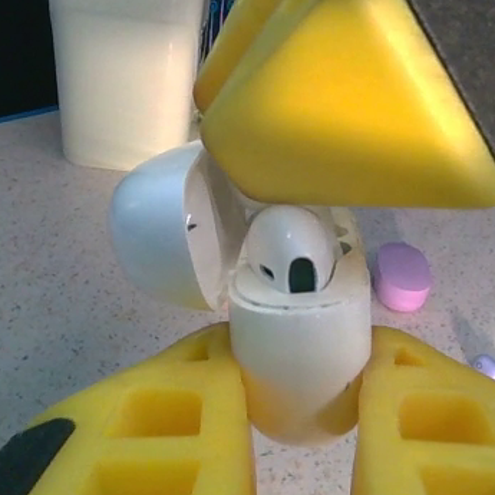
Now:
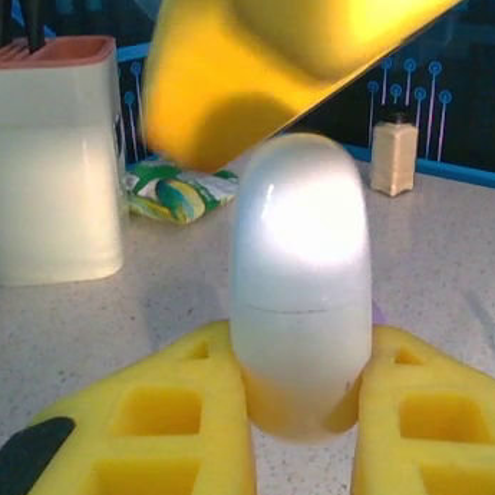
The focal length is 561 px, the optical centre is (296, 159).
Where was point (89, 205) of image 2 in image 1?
[165, 104]
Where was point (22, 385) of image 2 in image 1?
[82, 255]
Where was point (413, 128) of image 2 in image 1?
hidden
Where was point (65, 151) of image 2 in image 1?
[152, 46]
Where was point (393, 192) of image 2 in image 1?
hidden
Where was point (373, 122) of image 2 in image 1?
hidden
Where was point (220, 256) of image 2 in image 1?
hidden
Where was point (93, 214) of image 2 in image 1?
[168, 113]
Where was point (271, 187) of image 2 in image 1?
moved
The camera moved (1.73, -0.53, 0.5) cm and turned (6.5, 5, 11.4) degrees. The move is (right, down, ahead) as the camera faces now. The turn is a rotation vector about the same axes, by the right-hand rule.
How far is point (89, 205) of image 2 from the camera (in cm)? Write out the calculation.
Match in image 1: (165, 104)
Lens distortion: small
Without the rotation = (165, 104) rotated by (-6.5, -5, -11.4) degrees = (111, 199)
Parallax in x = 111 - 89 = 22 px
Pixels from centre = 111 - 296 = -185 px
Depth = (focal length × move right - pixels from centre × move ahead) / parallax = (561 × 1.73 - (-185) × 0.5) / 22 = (970.53 - (-92.5)) / 22 = 1063.03 / 22 = 48.3 cm
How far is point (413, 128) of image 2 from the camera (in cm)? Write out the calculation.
Match in image 1: hidden, so can't triangulate
Estimated depth ≈ 65.8 cm
